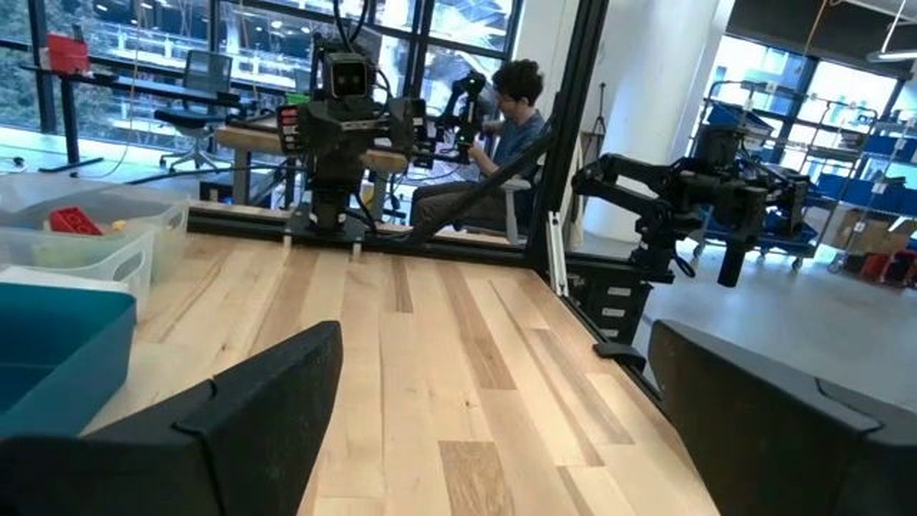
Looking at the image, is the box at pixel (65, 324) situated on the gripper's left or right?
left
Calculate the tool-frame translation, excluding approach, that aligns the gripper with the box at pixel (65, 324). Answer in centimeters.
left by 32.1; down by 11.3
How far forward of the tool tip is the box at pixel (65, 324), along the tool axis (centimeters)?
22.3
